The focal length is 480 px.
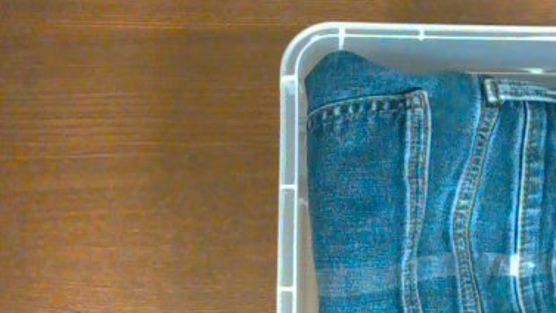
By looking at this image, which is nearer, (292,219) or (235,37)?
(292,219)

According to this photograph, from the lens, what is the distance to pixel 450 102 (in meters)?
0.248

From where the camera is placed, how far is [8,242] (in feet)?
1.304

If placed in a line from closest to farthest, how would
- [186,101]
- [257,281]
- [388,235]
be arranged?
1. [388,235]
2. [257,281]
3. [186,101]

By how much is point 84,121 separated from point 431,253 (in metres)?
0.298

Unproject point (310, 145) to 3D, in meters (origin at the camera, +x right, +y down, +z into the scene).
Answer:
(0.017, -0.006, 0.245)

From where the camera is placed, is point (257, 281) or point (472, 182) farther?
point (257, 281)

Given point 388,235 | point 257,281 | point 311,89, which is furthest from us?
point 257,281

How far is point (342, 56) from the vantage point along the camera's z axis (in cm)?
25.2

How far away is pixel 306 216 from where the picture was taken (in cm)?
24.8

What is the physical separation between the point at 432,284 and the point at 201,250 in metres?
0.196

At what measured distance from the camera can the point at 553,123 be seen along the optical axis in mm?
256

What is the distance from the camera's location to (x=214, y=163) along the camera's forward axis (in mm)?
393

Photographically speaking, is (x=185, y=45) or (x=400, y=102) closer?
(x=400, y=102)

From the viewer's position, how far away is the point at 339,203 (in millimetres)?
230

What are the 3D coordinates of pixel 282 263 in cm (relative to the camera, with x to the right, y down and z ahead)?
(0.3, 5.3, 23.7)

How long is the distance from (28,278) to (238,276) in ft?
0.535

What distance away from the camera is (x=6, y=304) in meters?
0.389

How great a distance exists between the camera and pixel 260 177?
387 mm

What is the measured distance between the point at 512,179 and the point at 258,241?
0.649ft

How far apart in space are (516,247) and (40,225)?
1.152 ft

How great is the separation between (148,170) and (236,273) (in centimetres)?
10.9

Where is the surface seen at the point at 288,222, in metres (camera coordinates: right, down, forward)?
(0.006, 0.033, 0.240)
